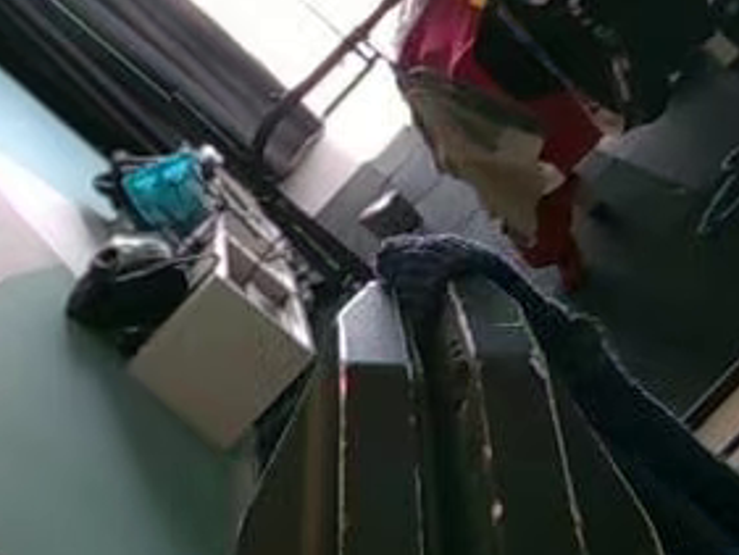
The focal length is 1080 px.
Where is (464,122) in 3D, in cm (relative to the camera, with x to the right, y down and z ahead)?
(9.5, -15.7, 106.5)

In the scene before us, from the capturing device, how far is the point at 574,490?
75 millimetres

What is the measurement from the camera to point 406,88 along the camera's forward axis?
109.5cm

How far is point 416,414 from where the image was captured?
83 mm

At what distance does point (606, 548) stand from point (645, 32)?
3.512 ft

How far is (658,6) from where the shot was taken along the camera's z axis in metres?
1.070

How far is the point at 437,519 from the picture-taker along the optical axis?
0.076m

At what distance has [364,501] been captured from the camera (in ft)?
0.241

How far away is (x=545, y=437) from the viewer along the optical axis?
0.078 meters

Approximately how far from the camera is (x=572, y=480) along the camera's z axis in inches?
2.98

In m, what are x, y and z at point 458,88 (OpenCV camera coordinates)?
(0.090, -0.192, 1.064)

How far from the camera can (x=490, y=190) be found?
109.1 cm

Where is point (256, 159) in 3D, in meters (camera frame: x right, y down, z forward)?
(-0.118, -0.125, 1.105)
